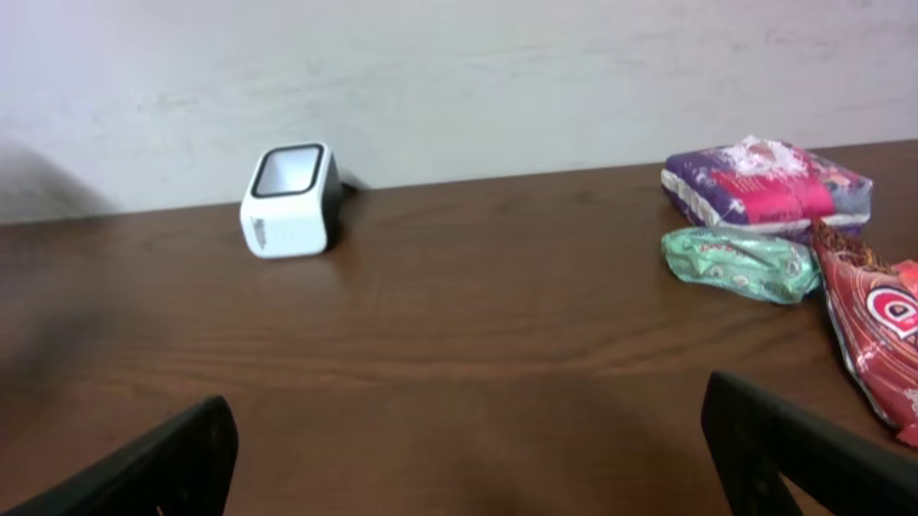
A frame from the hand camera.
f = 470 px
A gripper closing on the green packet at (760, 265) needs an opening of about 4.7 cm.
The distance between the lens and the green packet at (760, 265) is 34.6 cm.
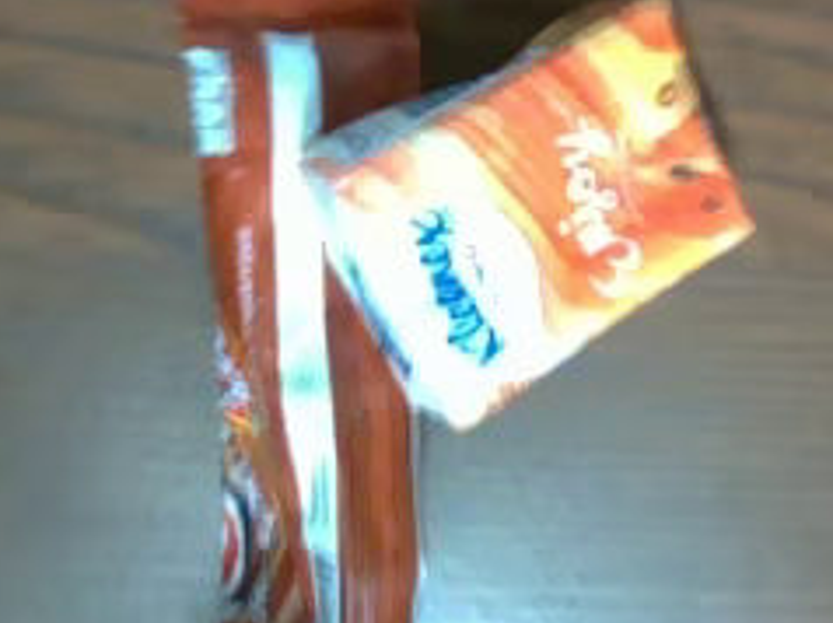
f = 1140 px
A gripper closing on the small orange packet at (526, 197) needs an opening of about 4.9 cm.
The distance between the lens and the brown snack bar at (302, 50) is 21.0 cm.
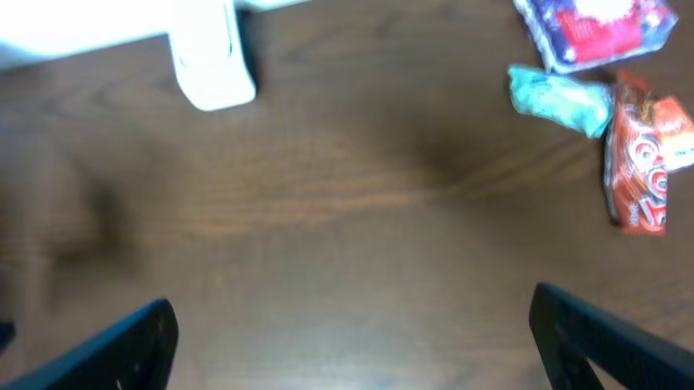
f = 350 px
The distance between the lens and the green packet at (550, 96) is 39.1 cm.
